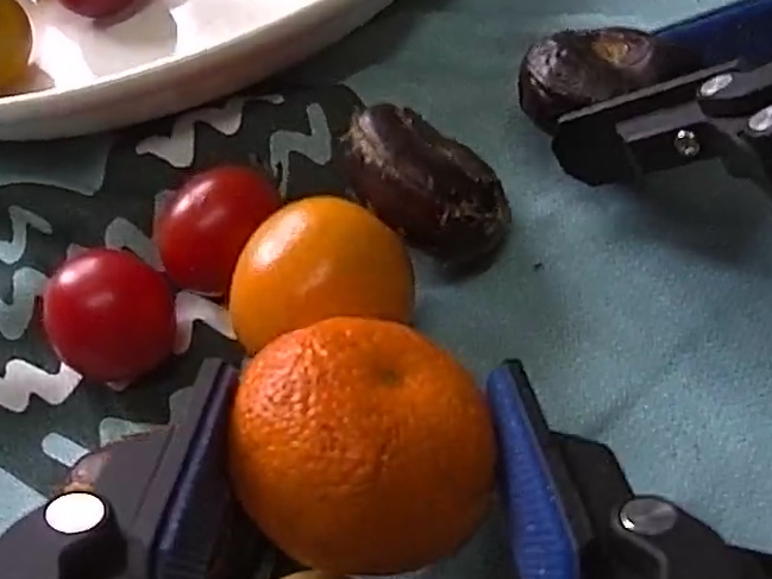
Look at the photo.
If depth is the z coordinate along the optical axis, pointing away from the lens, is the depth of the dark fruit located at 449,205 higher than that of the orange located at 362,452?
Yes

Scrolling through this picture from its lower end, which of the orange located at 362,452 or the dark fruit located at 449,205 do you come across first?
The orange

